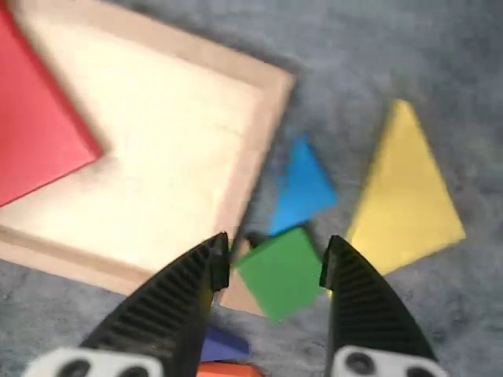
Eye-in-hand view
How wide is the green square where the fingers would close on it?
Roughly 1.4 inches.
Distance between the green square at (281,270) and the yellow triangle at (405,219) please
Roughly 2.4 inches.
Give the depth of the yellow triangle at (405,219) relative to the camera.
Roughly 6.4 inches.
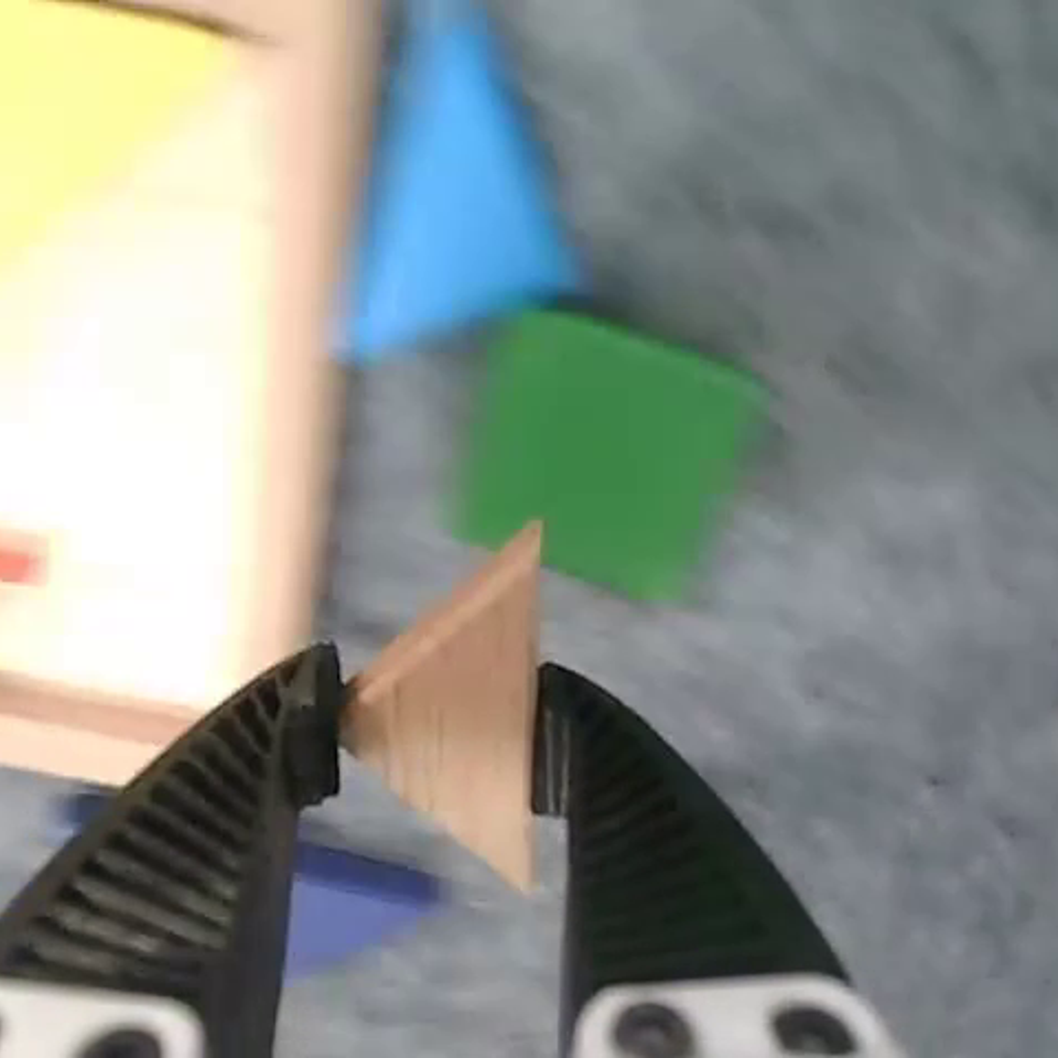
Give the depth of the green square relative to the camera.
Roughly 5.3 inches.
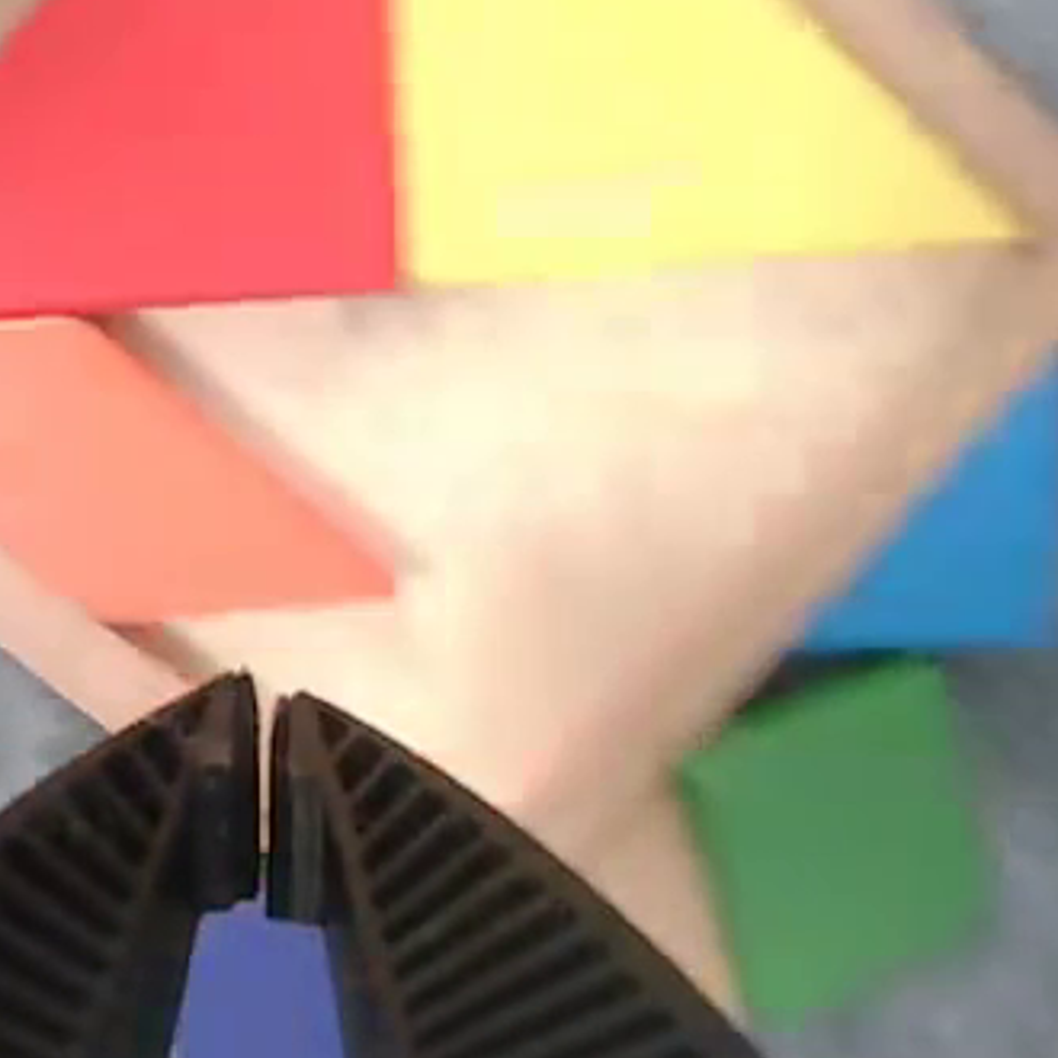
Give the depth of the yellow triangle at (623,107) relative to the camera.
Roughly 6.6 inches.
